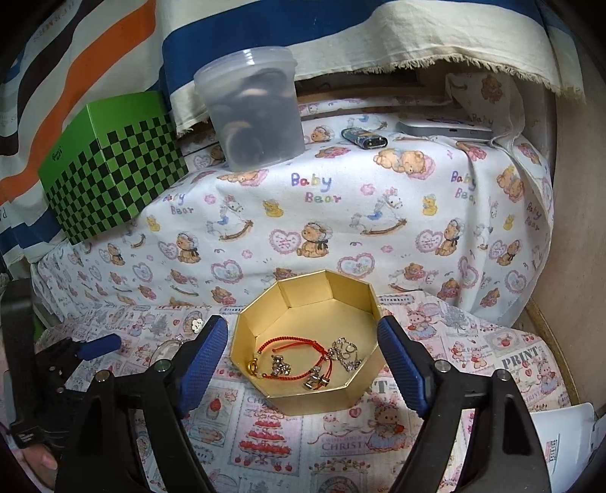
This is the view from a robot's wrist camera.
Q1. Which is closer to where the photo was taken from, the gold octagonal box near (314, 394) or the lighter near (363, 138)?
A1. the gold octagonal box

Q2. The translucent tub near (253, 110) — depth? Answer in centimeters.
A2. 15.7 cm

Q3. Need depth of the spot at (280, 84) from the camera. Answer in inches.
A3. 5.9 in

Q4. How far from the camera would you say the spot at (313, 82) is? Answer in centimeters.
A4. 27.7 cm

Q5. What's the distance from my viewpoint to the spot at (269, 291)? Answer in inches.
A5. 8.5 in

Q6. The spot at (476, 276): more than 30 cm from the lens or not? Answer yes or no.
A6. no

